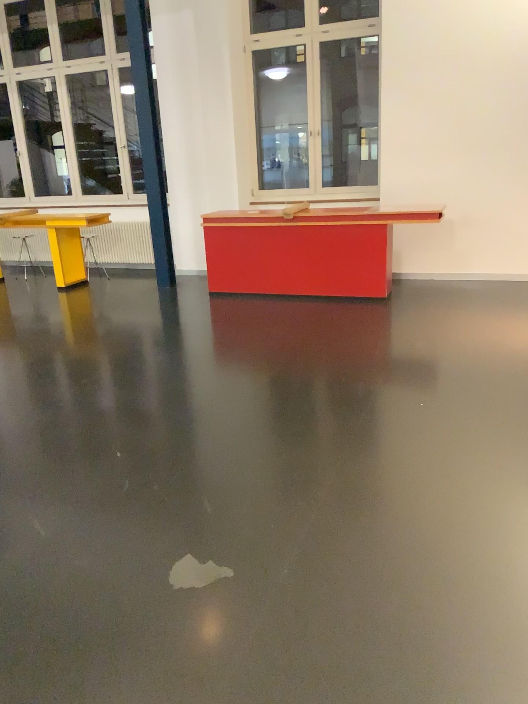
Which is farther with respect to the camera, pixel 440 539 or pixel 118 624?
pixel 440 539

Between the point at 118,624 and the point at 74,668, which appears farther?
the point at 118,624

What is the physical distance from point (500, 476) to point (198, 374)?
2.16 metres

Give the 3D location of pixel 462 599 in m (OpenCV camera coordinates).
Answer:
(0.66, 0.85, 1.94)

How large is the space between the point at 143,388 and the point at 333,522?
1.93 meters

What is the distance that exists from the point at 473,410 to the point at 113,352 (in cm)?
277

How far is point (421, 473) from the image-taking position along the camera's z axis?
8.90ft

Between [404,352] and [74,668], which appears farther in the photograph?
[404,352]

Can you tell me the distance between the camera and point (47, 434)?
333cm

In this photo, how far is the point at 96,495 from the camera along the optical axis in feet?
8.79

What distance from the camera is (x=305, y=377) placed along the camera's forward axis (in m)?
3.99

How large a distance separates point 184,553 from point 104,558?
0.31 meters

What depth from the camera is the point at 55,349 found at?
4828mm

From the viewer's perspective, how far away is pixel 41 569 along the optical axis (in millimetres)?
2207

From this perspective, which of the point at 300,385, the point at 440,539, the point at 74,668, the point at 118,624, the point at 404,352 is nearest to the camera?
the point at 74,668

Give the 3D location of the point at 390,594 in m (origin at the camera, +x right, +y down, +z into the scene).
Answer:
(0.43, 0.85, 1.98)

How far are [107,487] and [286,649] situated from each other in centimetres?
127

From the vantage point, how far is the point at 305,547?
7.38 ft

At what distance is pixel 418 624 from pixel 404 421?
150 cm

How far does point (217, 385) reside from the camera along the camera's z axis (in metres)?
3.91

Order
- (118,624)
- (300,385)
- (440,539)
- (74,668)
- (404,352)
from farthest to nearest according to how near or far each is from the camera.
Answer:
1. (404,352)
2. (300,385)
3. (440,539)
4. (118,624)
5. (74,668)

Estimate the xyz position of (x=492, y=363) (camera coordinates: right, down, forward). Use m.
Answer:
(1.58, 0.13, 4.02)

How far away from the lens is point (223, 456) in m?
2.97
